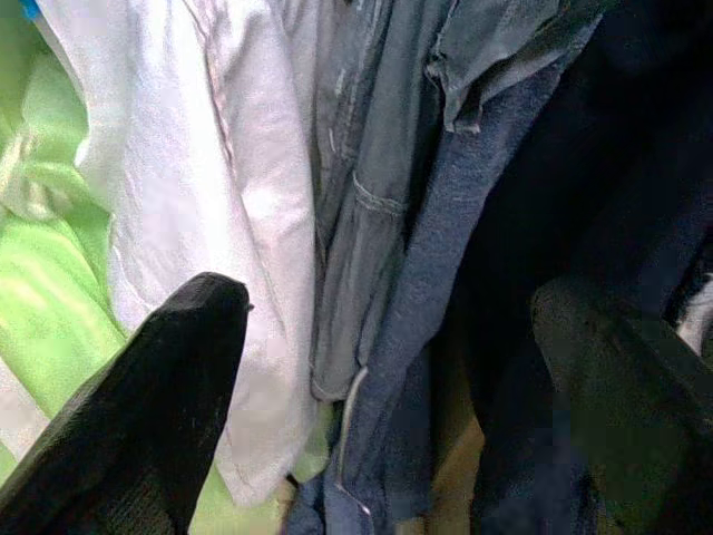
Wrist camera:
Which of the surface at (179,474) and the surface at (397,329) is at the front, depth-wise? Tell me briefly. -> The surface at (179,474).
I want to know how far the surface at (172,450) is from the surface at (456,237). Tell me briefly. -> Best guess: 21 centimeters.
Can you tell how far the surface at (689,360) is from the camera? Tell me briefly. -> Maybe 6 centimeters.
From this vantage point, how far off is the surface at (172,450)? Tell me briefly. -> The surface at (172,450) sits about 7 centimeters away.
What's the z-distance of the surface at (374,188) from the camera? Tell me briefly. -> Around 32 centimeters.
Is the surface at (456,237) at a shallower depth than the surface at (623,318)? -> No
